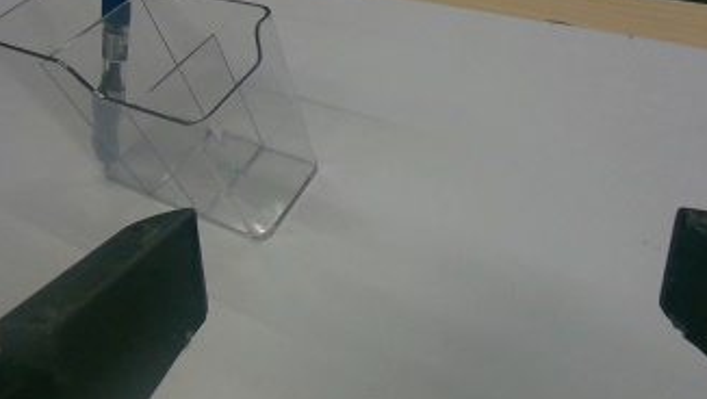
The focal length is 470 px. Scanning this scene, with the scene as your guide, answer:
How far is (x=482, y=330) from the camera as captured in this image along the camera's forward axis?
20.5 centimetres

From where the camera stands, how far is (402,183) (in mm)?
261

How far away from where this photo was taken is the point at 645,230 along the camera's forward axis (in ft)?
0.722

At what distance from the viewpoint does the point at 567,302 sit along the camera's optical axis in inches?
8.11

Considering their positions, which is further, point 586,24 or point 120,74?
point 586,24

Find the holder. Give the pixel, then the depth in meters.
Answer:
[198, 98], 0.236 meters

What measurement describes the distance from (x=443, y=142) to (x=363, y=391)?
0.479ft

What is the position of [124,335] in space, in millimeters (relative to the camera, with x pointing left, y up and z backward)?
(32, -19, -68)

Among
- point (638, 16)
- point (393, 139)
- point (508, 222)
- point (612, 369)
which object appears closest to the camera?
point (612, 369)

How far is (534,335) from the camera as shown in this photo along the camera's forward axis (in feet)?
0.656

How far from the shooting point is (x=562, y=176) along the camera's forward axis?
0.247 meters

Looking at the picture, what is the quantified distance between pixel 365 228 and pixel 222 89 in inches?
4.03

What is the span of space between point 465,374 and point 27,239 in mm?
251

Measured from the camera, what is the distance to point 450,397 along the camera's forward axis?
0.191m

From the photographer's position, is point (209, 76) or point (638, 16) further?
point (638, 16)

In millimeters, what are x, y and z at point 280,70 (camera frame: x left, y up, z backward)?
(33, 59, -218)

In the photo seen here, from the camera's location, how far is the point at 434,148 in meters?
0.273
